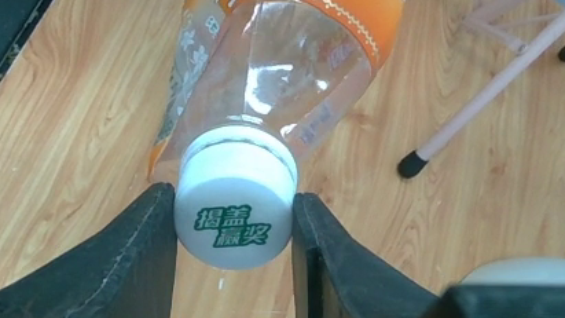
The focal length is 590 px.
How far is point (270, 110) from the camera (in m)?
0.156
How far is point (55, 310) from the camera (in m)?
0.075
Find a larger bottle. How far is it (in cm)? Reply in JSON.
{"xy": [301, 37], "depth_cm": 16.3}
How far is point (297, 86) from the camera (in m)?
0.160
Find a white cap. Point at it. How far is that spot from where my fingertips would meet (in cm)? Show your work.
Where the fingertips would meet: at (234, 203), depth ≈ 14.9 cm
White cap: at (237, 175), depth ≈ 13.4 cm
Forward = object depth − fingertip depth = 13.4 − 14.9 = -1.5 cm
Right of the fingertips ≈ 0.1 cm
Down from the fingertips ≈ -0.8 cm
Distance = √(forward² + right² + down²) = √((-1.5)² + 0.1² + (-0.8)²) = 1.7 cm
